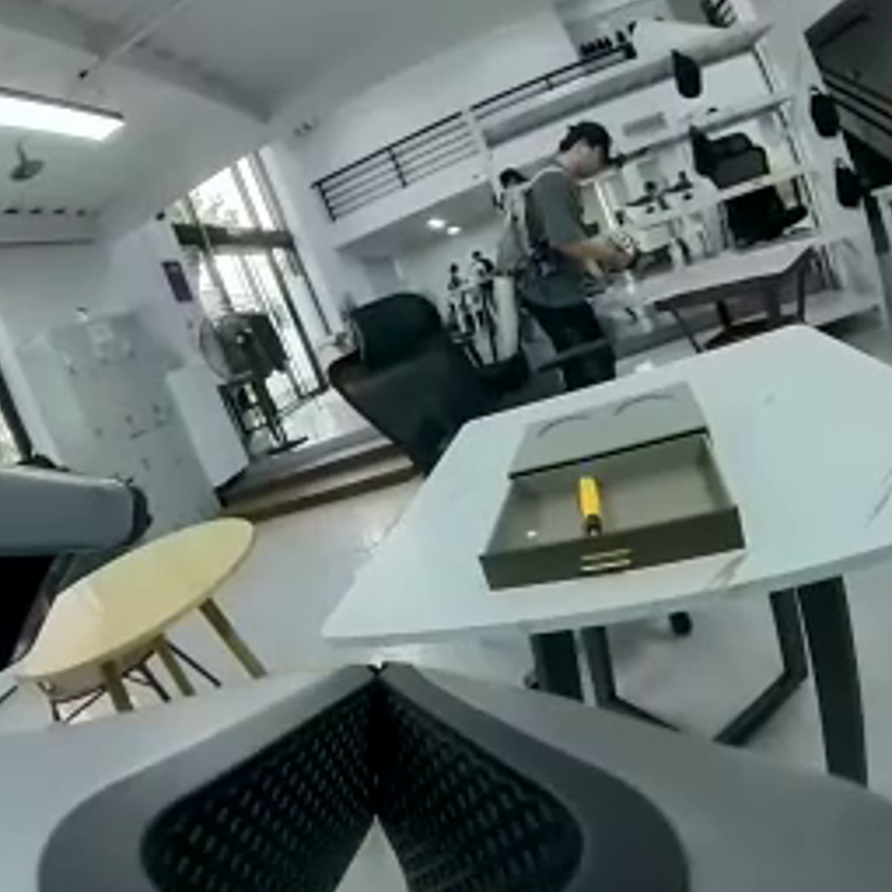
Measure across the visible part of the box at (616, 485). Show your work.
True span ≈ 24.5 cm
Edges: (502, 508), (715, 467)
Span in the image = √((715 - 502)² + (508 - 467)²) = 217 px
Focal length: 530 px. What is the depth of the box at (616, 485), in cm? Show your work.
Distance from the camera = focal length × true span / span in the image = 530 × 24.5 / 217 = 59.8 cm
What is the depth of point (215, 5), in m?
2.292
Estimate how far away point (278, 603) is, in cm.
241.5
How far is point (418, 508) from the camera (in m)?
0.773
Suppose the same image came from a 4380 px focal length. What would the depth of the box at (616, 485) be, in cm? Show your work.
Distance from the camera = focal length × true span / span in the image = 4380 × 24.5 / 217 = 494.5 cm
